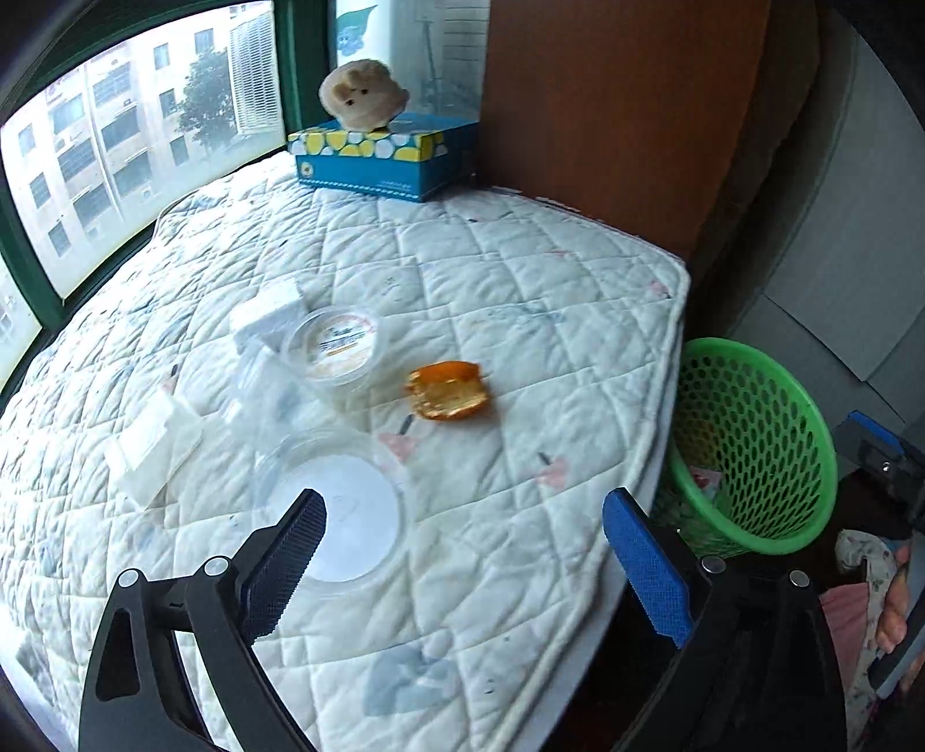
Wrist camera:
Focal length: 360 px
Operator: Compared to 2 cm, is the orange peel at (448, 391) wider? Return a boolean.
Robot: true
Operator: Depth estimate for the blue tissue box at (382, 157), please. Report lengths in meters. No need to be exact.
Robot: 0.33 m
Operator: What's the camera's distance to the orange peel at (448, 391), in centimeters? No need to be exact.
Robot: 21 cm
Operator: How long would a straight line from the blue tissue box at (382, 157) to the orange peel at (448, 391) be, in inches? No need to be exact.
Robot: 12 in
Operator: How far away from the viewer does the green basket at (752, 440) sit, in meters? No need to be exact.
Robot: 0.38 m
